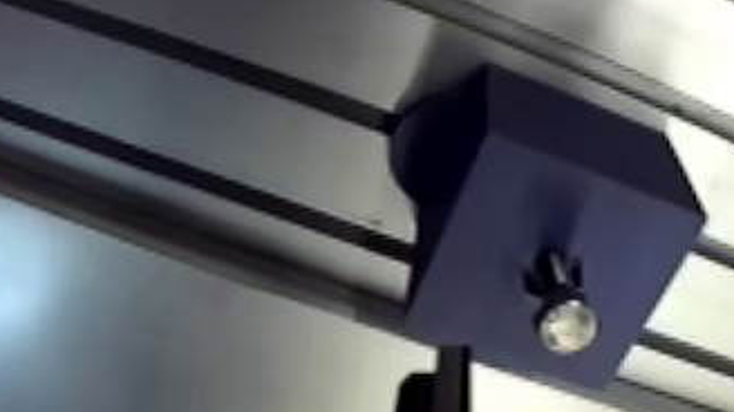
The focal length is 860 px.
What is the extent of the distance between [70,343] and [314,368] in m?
0.115

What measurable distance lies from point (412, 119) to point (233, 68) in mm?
73

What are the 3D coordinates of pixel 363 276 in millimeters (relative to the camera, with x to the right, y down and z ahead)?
(-1, 29, 358)

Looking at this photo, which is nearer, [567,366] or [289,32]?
[567,366]

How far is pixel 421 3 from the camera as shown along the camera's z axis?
0.309 metres

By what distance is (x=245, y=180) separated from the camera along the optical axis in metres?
0.342

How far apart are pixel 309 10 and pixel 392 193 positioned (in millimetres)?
79

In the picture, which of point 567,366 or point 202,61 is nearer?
point 567,366

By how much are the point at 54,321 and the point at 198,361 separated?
0.070 metres

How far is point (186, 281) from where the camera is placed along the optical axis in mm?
352

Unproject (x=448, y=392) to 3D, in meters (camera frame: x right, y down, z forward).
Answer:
(0.014, 0.033, 0.148)

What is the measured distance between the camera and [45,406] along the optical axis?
0.398 meters

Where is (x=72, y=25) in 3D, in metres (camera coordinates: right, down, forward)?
(-0.117, -0.072, 0.321)

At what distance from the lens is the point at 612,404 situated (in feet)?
1.181

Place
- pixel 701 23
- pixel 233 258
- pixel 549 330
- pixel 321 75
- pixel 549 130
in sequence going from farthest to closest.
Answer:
pixel 233 258 > pixel 321 75 > pixel 701 23 > pixel 549 130 > pixel 549 330

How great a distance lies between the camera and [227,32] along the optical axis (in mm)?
315

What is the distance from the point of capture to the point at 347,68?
31.6cm

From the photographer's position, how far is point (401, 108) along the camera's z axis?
320 mm

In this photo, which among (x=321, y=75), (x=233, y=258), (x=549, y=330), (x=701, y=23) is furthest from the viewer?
(x=233, y=258)

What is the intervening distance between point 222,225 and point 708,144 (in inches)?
7.77

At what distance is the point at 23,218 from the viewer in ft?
1.143

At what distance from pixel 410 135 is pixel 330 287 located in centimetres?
8.0

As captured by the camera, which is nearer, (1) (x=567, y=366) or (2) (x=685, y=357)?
(1) (x=567, y=366)
